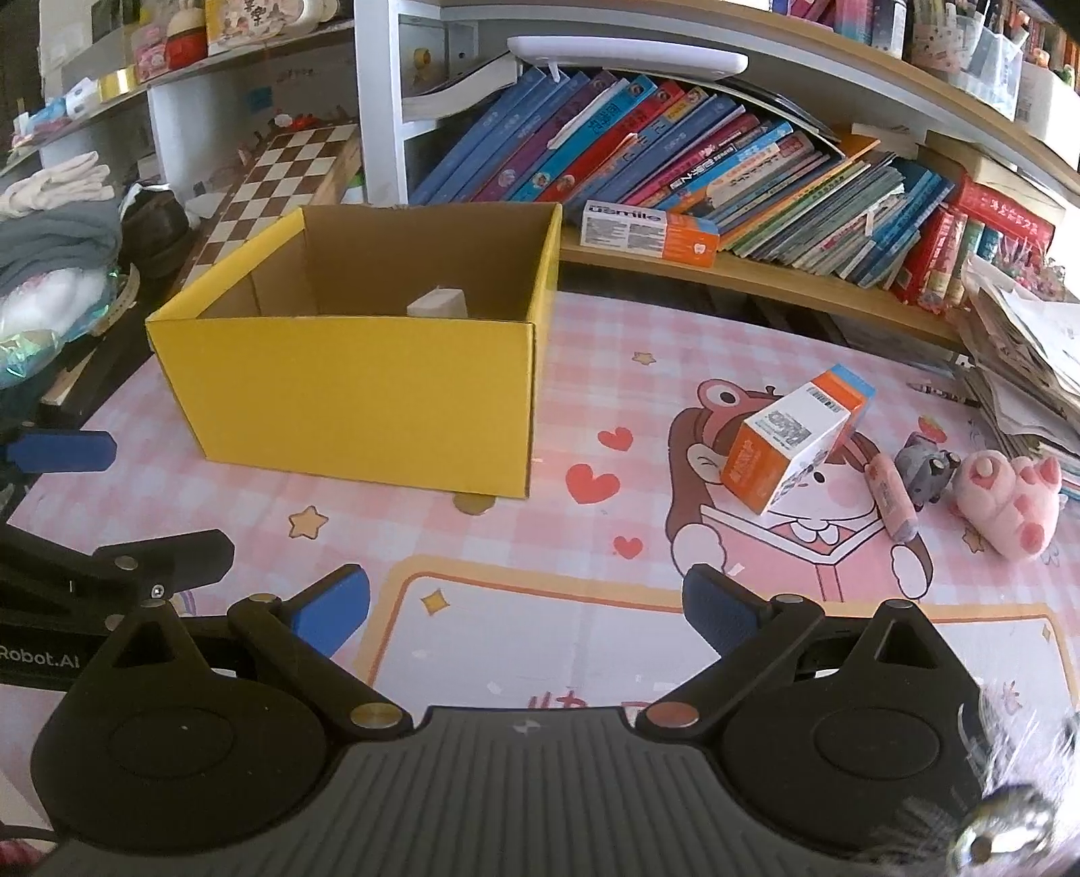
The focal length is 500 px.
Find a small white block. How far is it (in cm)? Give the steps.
Position in the image: (437, 304)
Edges: (413, 301), (465, 303)
Size in pixels = √((465 − 413)² + (303 − 301)²) = 52 px
True size ≈ 4.0 cm
Distance from the camera = focal length × true size ÷ size in pixels = 500 × 4.0 ÷ 52 = 38.5 cm
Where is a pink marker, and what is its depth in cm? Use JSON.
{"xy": [893, 496], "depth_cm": 28.3}
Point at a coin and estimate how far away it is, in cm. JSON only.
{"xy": [474, 503], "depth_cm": 29.9}
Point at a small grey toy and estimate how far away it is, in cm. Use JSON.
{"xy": [929, 466], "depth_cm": 27.8}
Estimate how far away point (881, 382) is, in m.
0.422
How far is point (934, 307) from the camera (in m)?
0.477
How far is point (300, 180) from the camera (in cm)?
45.8
